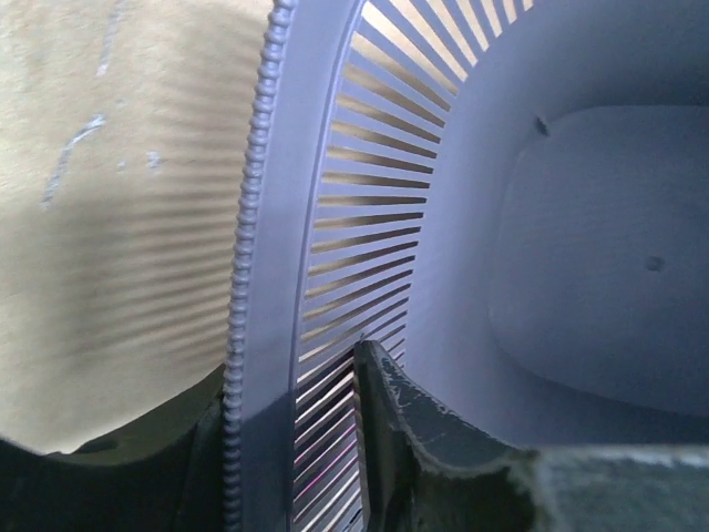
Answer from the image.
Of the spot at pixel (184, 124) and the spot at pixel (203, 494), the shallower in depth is the spot at pixel (203, 494).
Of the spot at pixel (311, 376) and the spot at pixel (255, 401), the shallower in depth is the spot at pixel (255, 401).
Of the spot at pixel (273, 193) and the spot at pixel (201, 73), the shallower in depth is the spot at pixel (273, 193).
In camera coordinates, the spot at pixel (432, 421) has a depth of 9cm.
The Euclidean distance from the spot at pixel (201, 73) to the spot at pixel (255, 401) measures 11cm.
